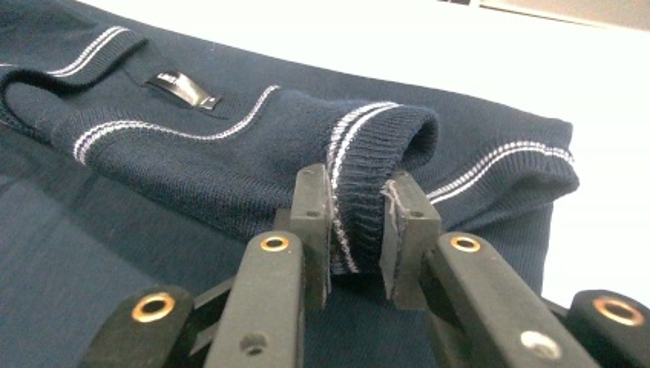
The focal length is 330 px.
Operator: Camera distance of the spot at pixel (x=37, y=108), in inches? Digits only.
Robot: 7.9
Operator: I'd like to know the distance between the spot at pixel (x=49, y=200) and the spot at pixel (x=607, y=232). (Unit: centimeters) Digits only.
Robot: 30.2
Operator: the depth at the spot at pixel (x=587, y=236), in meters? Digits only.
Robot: 0.166
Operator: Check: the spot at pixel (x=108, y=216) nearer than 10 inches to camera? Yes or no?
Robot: yes
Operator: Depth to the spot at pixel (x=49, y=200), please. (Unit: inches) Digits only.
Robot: 7.5
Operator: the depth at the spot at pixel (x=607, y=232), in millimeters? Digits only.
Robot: 167
